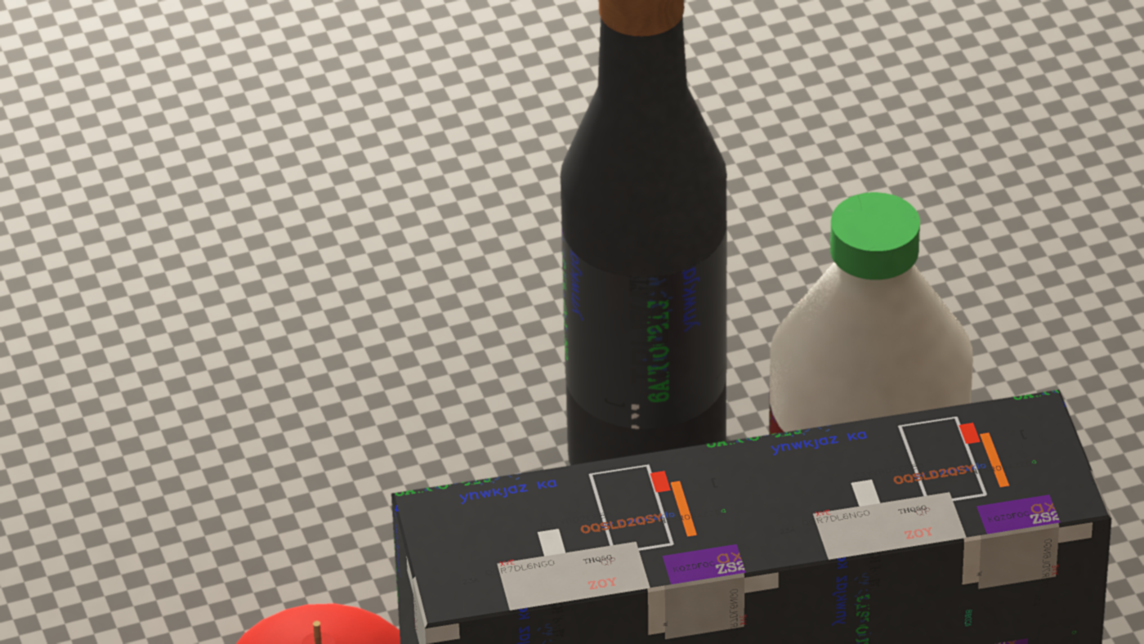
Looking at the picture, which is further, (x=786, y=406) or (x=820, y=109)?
(x=820, y=109)

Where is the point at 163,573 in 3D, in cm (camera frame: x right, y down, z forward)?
(-15.1, 9.3, 181.8)

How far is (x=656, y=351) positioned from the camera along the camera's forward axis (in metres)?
1.786

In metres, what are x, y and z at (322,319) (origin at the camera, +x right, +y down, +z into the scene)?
(-0.097, -0.001, 1.919)

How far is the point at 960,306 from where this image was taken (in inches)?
75.49

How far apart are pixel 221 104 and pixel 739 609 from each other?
681 mm

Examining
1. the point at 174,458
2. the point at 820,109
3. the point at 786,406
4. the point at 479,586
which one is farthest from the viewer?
the point at 820,109

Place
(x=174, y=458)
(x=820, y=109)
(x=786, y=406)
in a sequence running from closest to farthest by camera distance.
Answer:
(x=786, y=406) → (x=174, y=458) → (x=820, y=109)

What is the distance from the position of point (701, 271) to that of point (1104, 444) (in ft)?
0.621

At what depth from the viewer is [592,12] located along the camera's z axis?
205.6 centimetres

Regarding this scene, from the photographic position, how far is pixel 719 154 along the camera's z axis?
1.765 meters

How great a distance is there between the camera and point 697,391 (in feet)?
5.932

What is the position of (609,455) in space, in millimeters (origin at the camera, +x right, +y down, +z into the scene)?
(14, 50, 1826)

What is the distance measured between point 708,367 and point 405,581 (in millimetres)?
421

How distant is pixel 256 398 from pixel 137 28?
0.768ft

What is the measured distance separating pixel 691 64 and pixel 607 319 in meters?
0.273

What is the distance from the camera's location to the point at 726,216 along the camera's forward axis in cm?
177.5

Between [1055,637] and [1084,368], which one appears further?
[1084,368]

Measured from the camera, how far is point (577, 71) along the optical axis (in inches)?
79.83

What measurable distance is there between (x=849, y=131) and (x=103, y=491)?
0.353 m

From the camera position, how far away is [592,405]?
5.953ft

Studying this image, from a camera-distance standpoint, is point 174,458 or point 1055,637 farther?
point 174,458

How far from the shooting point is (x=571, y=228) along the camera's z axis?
176.6 cm
